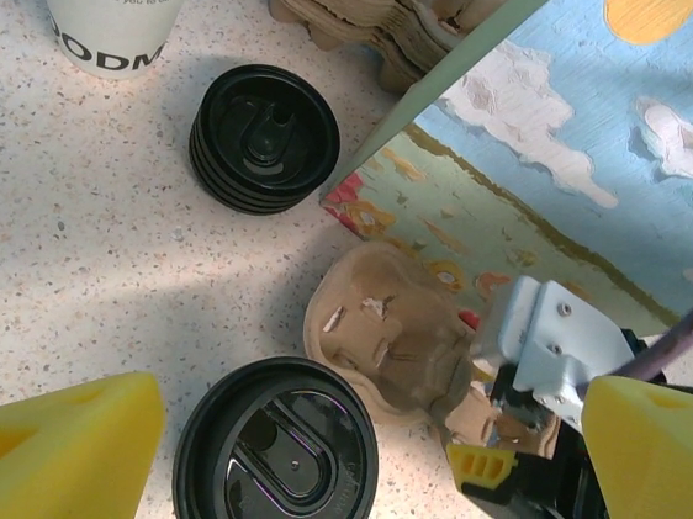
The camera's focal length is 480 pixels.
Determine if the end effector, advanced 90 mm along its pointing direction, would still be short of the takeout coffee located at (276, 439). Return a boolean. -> false
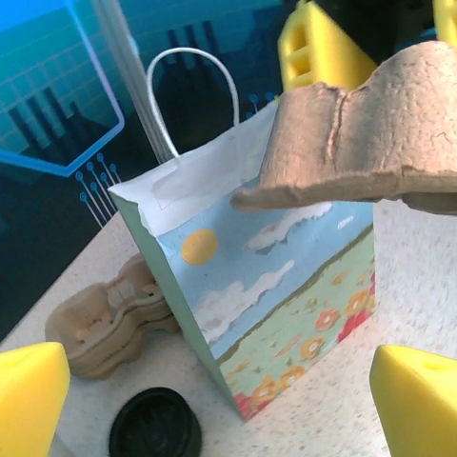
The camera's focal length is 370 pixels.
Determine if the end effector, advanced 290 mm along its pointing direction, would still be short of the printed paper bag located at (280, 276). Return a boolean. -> false
